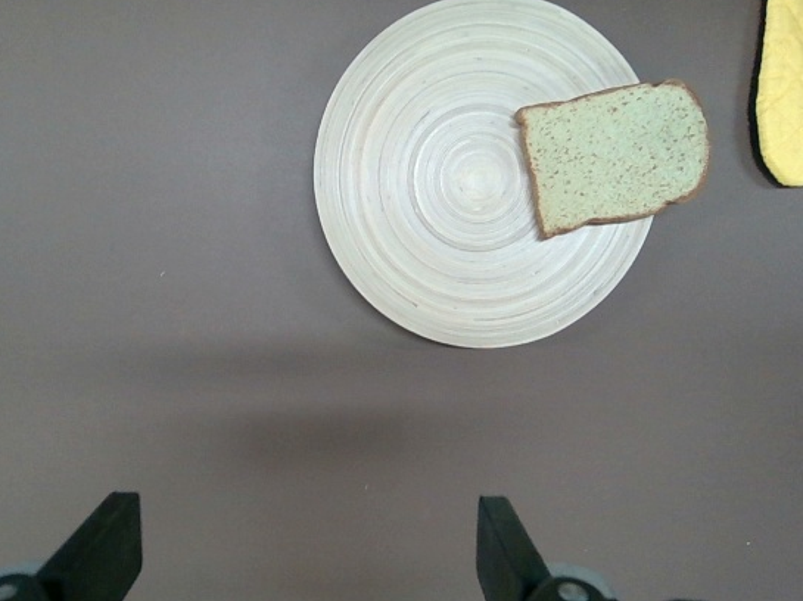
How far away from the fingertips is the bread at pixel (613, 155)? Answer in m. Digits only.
0.427
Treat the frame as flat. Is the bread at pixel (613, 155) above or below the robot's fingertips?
above
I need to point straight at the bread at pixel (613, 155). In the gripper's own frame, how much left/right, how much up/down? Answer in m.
right 0.232, up 0.148
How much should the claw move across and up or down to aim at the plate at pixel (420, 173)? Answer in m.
right 0.075, up 0.137
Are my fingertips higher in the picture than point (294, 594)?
yes
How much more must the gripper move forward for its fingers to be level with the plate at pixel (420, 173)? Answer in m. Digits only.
0.364
